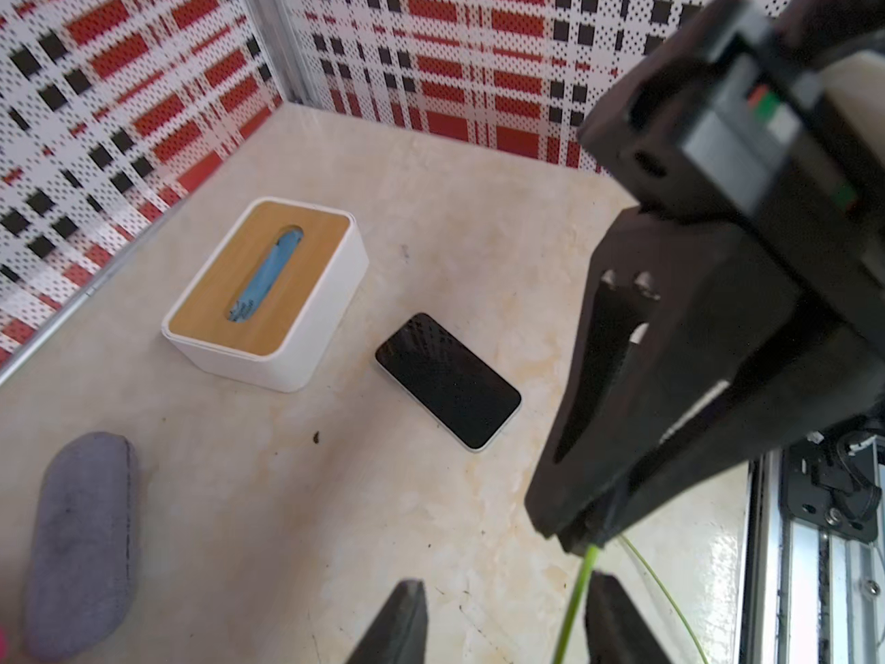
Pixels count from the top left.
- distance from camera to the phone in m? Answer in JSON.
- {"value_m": 0.448}
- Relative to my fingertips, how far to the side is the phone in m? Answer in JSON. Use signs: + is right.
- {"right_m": -0.057}
